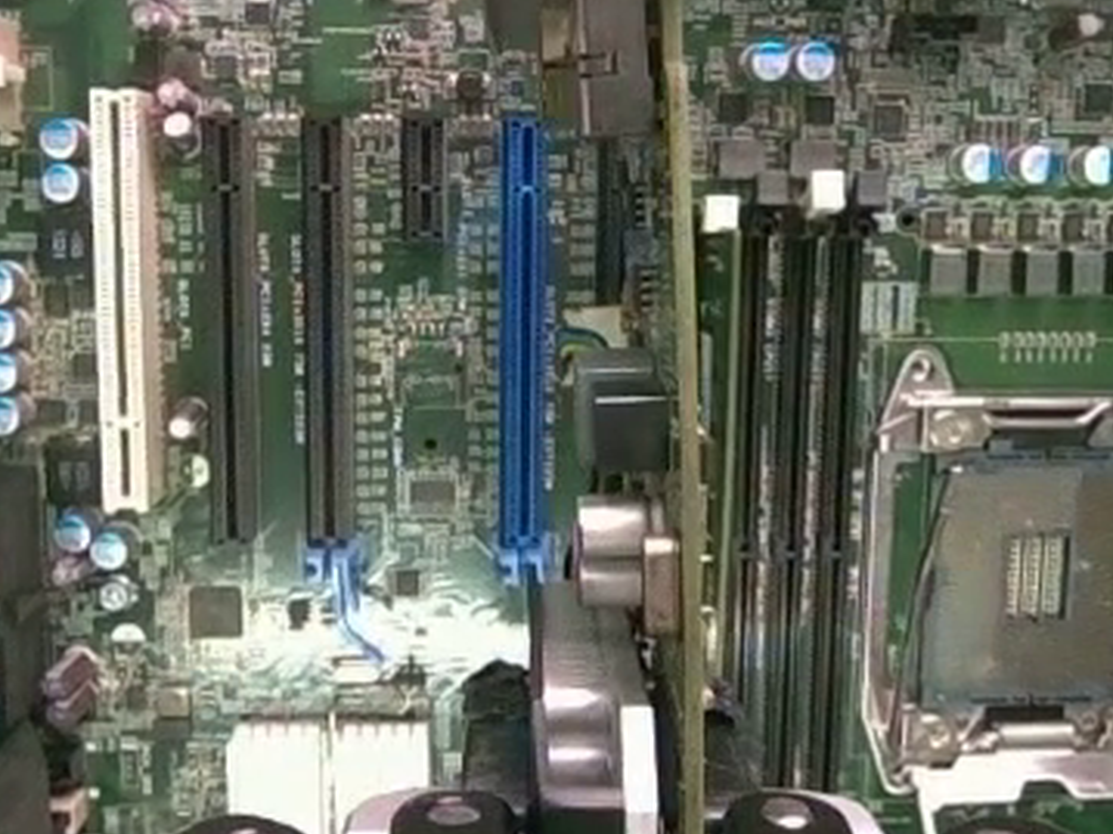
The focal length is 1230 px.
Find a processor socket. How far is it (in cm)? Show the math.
Position in the image: (1037, 575)
Edges: (1031, 755), (1036, 398)
Size in the image = sqrt((1036 - 1031)^2 + (755 - 398)^2) = 357 px
Physical size: about 8.1 cm
Depth = focal length * physical size / size in the image = 1230 * 8.1 / 357 = 27.9 cm
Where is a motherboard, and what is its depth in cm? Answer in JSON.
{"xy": [413, 172], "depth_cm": 24.7}
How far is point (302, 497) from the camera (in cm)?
26.4
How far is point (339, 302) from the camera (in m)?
0.252
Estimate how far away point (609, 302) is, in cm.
26.0
